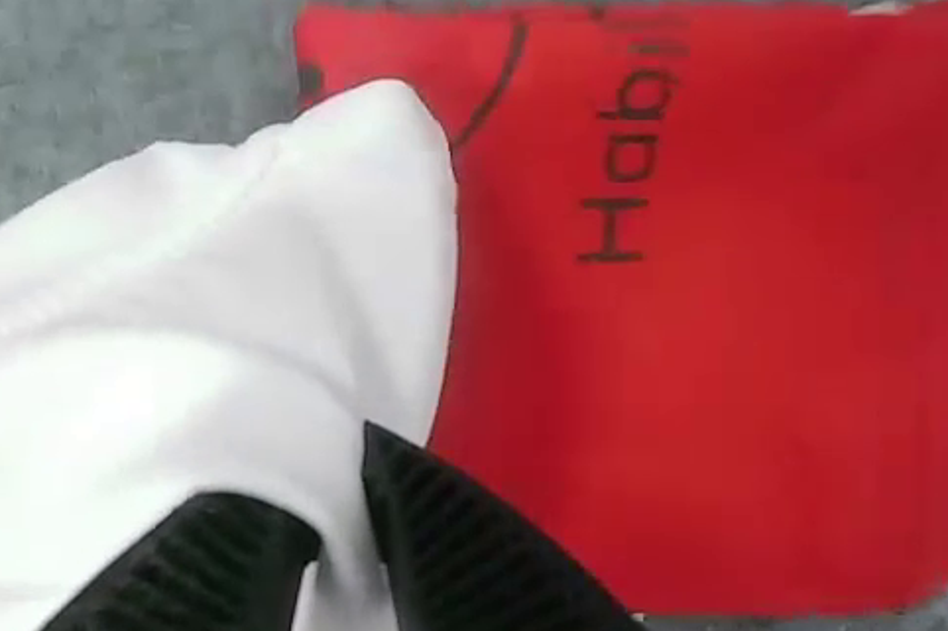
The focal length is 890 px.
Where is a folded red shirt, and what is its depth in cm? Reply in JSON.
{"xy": [722, 303], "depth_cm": 22.2}
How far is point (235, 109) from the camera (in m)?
0.23
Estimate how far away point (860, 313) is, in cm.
22.3
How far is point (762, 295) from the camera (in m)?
0.22
